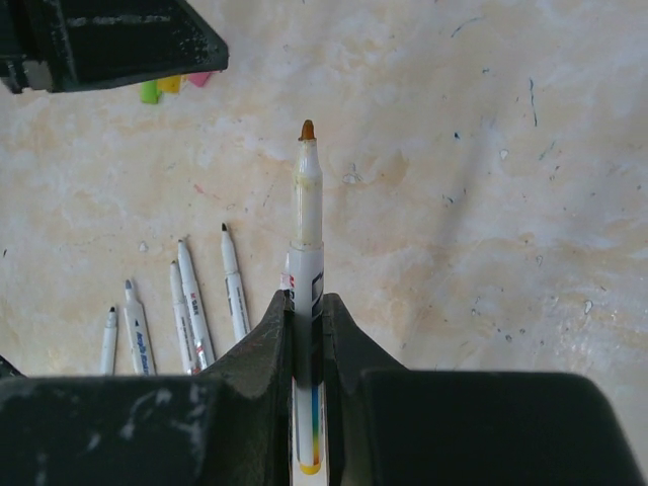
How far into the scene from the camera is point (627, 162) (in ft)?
0.60

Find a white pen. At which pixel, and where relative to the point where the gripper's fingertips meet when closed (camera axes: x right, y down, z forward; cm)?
(309, 244), offset (0.0, -2.1, -3.8)

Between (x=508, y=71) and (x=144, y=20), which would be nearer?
(x=144, y=20)

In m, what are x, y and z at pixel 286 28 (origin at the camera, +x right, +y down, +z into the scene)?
(-0.024, -0.139, 0.252)

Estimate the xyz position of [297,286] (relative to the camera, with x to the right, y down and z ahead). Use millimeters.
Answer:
(-8, 11, 115)

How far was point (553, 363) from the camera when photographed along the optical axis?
19.4cm

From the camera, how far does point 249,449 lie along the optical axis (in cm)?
5.3

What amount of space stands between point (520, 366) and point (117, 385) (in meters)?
0.21

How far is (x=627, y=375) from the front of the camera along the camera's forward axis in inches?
7.18

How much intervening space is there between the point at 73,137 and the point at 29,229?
0.10 meters

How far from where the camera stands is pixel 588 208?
7.42 inches

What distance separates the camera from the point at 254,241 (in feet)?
0.86

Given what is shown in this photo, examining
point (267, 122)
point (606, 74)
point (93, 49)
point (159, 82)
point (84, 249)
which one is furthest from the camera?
point (84, 249)

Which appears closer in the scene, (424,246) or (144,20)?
(144,20)

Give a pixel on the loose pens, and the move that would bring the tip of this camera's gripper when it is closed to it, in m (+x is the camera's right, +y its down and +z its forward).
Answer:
[193,315], offset (-0.085, 0.027, 0.122)

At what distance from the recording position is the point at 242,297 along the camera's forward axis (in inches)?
10.24

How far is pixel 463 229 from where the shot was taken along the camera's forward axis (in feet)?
0.69

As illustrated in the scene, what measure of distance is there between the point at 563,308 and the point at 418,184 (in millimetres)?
95

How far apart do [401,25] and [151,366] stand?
28.4 cm
